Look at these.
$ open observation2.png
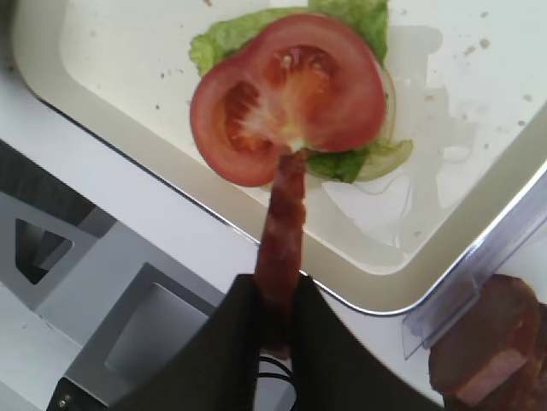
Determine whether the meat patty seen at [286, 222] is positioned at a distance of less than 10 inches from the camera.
Yep
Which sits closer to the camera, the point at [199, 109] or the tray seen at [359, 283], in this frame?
The point at [199, 109]
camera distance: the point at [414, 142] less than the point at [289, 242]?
Nope
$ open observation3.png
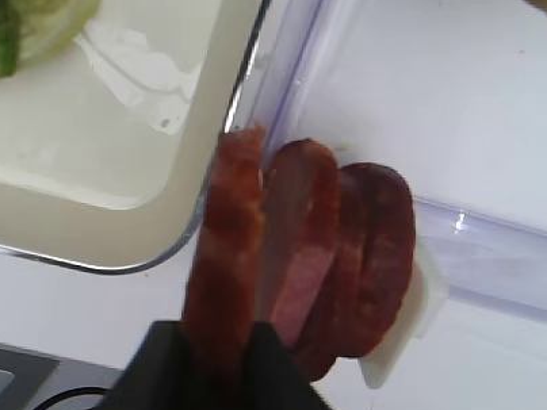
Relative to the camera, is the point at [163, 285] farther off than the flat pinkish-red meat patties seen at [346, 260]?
Yep
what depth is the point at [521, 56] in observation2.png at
7.2 inches
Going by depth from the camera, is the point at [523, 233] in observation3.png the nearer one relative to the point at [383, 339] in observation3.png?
Nope
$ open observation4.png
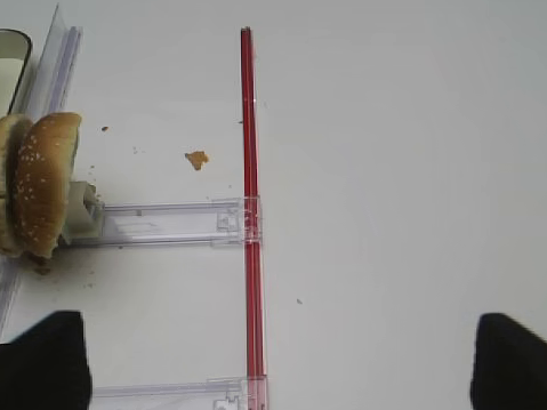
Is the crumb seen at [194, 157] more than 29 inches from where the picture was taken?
Nope
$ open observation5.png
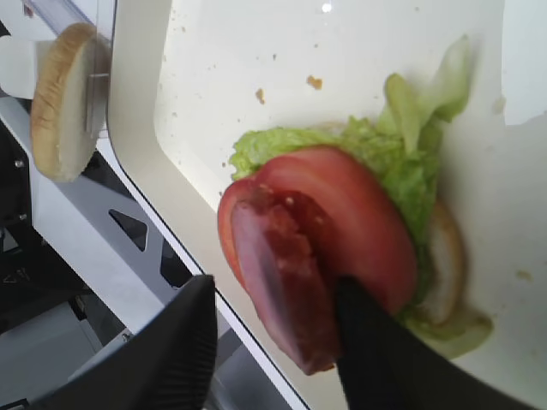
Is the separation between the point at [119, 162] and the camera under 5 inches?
Nope
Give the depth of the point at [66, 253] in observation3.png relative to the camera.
8.2 inches
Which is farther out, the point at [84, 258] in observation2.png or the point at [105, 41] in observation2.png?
The point at [84, 258] in observation2.png
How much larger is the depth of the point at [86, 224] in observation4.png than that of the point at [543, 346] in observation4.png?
11.2 inches
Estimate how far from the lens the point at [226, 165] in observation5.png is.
8.5 inches
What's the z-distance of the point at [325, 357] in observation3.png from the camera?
7.3 inches
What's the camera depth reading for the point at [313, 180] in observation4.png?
17.1 inches
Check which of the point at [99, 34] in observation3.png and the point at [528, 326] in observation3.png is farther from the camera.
The point at [528, 326] in observation3.png
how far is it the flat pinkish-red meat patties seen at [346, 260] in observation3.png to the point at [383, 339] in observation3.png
1.1 inches
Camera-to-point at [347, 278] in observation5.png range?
4.5 inches
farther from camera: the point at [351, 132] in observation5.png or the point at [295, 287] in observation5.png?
The point at [351, 132] in observation5.png
